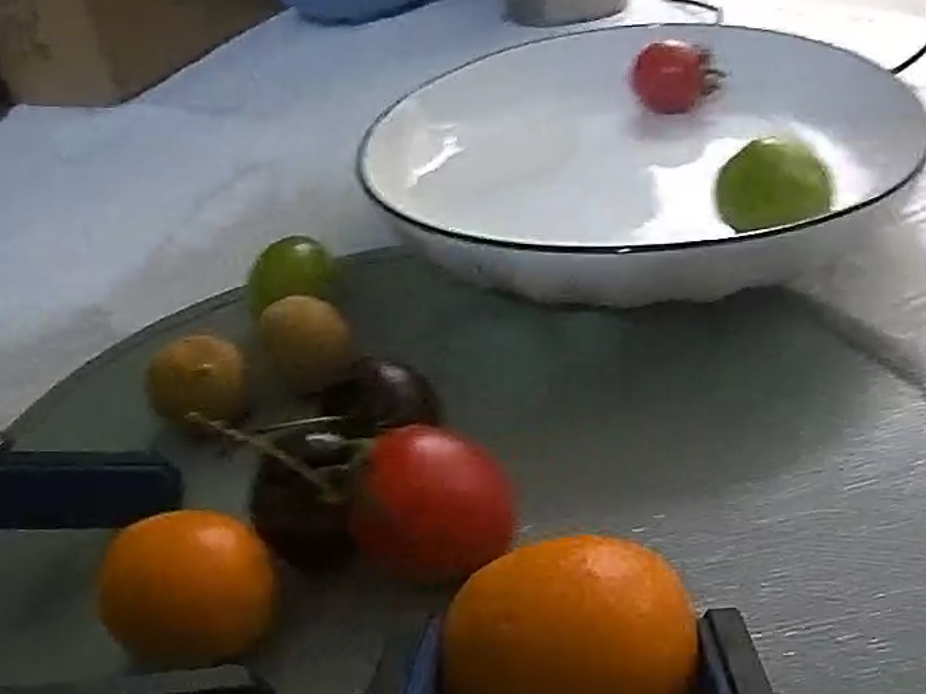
Prompt: width of the red tomato at (431,496) in inches?
Response: 1.1 inches

Prompt: How far would I have to move to get from the white bowl at (522,167) to the cardboard box at (88,3) in a straight line in inches?
Response: 12.3 inches

Prompt: Report the depth value at the red tomato at (431,496). (in inches)
Response: 5.7 inches

Prompt: Give me the range from the camera to the cardboard box at (88,3). (in inches)
Response: 14.7 inches

